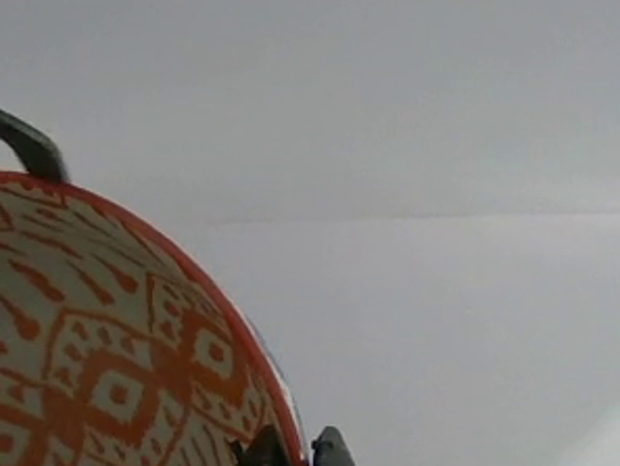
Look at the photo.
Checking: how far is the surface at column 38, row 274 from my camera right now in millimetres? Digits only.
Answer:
155
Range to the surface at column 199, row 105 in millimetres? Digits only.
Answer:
619
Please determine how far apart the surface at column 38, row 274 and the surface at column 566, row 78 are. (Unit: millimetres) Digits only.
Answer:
541
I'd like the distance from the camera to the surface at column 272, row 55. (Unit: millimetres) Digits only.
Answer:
543
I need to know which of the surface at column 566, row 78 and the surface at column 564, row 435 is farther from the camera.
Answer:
surface at column 564, row 435
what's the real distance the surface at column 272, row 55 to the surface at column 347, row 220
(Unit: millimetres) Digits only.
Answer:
526
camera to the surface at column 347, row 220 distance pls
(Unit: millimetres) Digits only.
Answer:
1055
